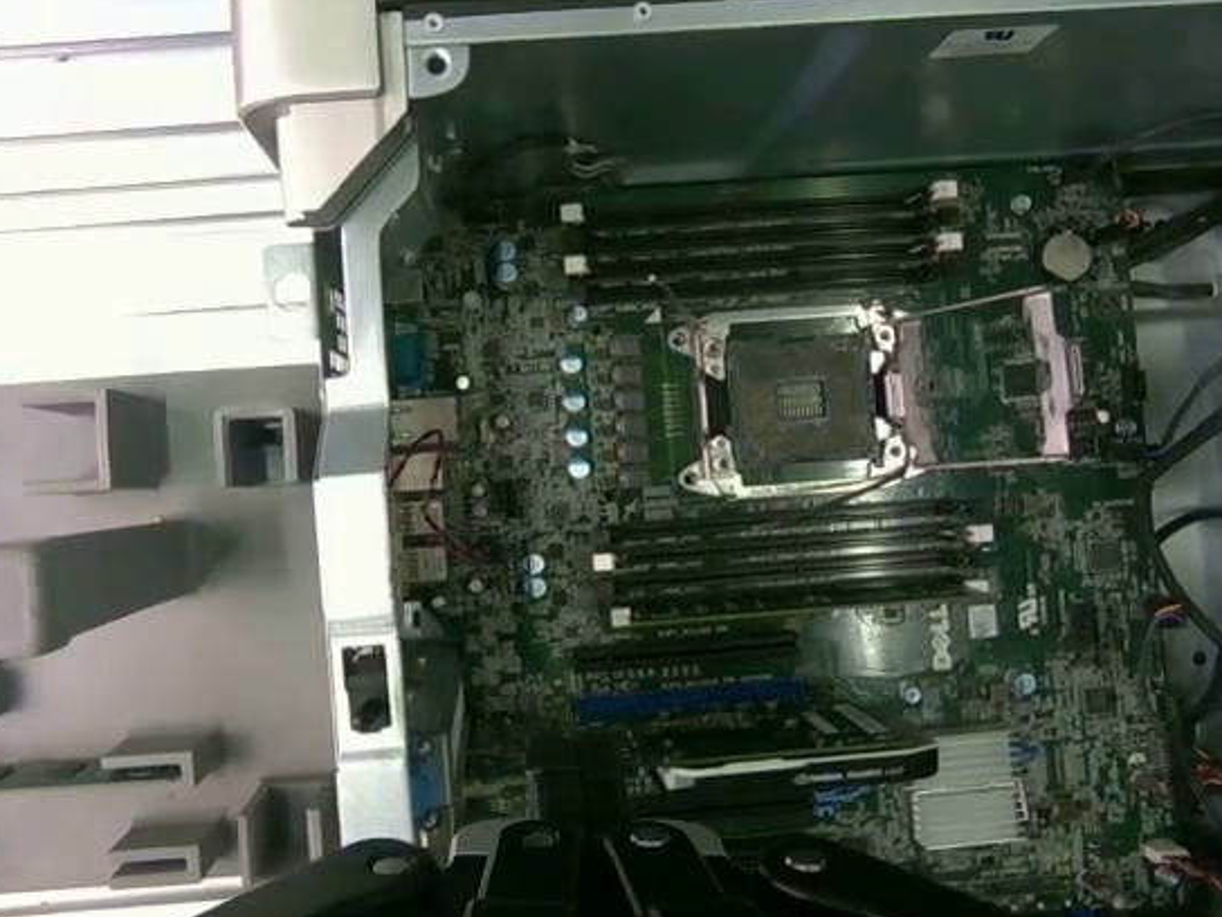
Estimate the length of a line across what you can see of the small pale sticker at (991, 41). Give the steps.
Real size ≈ 3.0 cm
Edges: (937, 45), (1042, 38)
Size in the image = √((1042 - 937)² + (45 - 38)²) = 105 px
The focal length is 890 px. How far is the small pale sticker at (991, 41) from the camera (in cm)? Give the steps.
Depth = focal length × real size / size in the image = 890 × 3.0 / 105 = 25.4 cm
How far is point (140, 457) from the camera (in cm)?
35.2
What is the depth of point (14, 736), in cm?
36.0
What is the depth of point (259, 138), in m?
0.227
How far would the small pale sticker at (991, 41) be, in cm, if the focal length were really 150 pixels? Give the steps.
Depth = focal length × real size / size in the image = 150 × 3.0 / 105 = 4.3 cm
